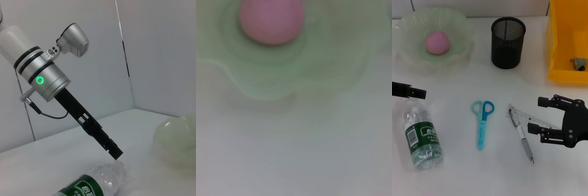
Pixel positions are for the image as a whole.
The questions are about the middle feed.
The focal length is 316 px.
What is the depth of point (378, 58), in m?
0.347
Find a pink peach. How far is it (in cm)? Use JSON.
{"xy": [272, 12], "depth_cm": 28.9}
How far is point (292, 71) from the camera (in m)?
0.314
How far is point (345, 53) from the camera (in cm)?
33.1
